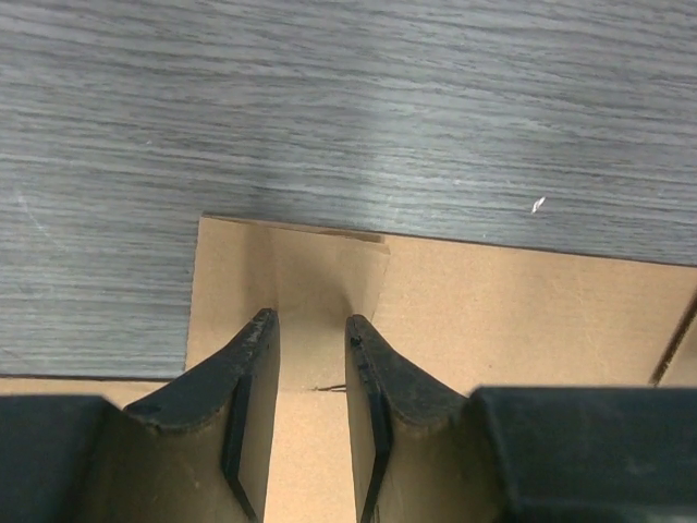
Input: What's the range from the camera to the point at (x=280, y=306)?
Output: By my estimate, the point at (x=280, y=306) is 15.3 cm from the camera.
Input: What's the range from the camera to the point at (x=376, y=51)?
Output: By my estimate, the point at (x=376, y=51) is 12.9 cm from the camera.
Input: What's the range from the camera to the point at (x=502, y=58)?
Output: By my estimate, the point at (x=502, y=58) is 13.9 cm from the camera.
